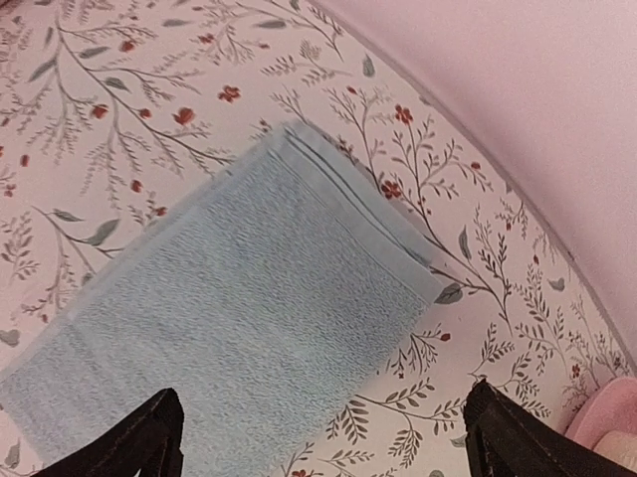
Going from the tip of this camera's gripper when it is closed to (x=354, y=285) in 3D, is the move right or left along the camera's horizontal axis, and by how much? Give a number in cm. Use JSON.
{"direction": "right", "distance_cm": 2.2}

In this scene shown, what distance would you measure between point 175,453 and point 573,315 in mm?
346

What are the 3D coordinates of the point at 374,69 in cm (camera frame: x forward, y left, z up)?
(28.2, -5.0, 15.3)

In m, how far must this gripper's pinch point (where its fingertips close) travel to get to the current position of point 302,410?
0.120

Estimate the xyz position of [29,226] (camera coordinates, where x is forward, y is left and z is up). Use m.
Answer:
(0.184, 0.212, 0.007)

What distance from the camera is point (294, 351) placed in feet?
0.676

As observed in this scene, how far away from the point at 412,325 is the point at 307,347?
0.076m

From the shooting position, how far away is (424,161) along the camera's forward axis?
266 mm

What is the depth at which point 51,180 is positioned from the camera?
0.643ft

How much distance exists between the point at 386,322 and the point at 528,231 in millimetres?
168

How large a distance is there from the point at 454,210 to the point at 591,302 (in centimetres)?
20.1

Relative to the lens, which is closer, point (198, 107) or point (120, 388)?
point (120, 388)

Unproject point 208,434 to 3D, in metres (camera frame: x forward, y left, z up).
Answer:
(0.180, 0.070, -0.125)

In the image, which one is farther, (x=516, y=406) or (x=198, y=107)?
(x=198, y=107)

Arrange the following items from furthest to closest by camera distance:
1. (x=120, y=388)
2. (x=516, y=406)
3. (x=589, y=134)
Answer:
(x=589, y=134), (x=120, y=388), (x=516, y=406)

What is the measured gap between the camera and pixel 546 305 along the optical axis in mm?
259

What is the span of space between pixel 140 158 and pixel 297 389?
0.191m

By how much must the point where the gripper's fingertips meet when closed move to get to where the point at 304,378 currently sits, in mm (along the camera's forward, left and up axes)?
(109, 12, -38)

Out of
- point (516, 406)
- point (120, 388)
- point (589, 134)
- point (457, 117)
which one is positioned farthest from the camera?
point (457, 117)

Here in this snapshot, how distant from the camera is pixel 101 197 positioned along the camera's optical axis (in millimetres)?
203

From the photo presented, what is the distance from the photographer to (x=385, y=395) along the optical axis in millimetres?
210

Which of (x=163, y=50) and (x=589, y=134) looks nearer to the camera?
(x=589, y=134)

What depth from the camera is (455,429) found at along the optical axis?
0.697 ft

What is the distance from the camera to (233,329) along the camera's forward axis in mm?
202

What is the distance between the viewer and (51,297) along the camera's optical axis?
17.8cm

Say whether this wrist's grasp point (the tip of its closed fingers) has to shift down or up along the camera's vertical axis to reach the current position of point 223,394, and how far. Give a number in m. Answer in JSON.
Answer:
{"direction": "down", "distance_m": 0.046}

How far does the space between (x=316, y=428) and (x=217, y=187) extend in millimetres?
174
